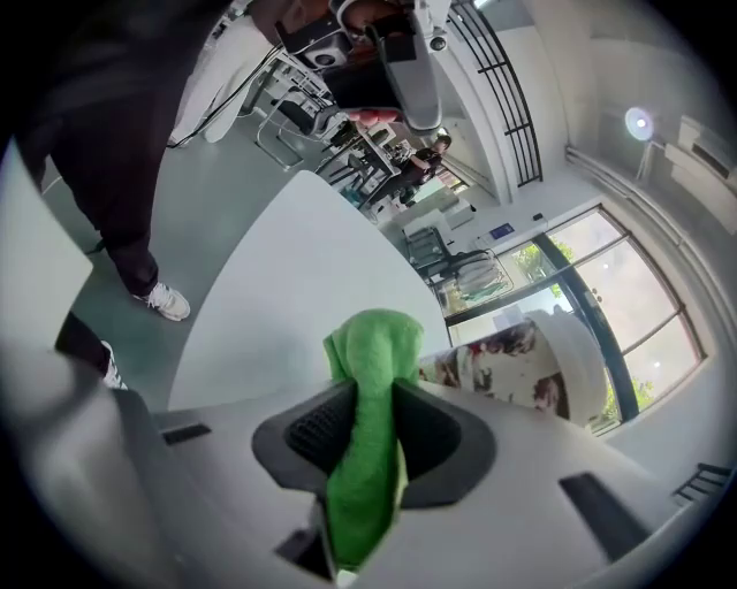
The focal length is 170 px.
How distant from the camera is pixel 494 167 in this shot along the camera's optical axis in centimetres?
259.7

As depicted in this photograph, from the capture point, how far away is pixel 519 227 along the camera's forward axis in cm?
274.8

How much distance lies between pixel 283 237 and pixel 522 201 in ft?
15.406

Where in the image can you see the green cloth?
[366, 369]

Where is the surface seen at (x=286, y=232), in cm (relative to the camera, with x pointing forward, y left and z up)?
(20.7, 11.7, 7.7)

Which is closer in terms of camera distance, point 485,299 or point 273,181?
point 273,181

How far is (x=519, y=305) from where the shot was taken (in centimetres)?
249.2

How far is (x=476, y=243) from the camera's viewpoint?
3276 mm

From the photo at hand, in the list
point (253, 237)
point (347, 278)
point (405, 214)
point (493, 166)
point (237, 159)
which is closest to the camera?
point (253, 237)

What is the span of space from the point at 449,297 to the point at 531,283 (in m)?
1.636

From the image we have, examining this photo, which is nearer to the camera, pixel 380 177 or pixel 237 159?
pixel 237 159

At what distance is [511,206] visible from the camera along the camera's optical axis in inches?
118.94

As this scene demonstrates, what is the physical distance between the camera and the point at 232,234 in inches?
36.79

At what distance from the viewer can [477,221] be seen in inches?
137.07

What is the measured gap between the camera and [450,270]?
317.4cm

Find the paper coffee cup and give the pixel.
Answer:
(524, 367)

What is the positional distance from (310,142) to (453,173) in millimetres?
5048

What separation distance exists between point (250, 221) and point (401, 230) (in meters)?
3.659

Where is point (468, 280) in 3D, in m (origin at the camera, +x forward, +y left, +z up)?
(2.814, -1.617, 0.202)
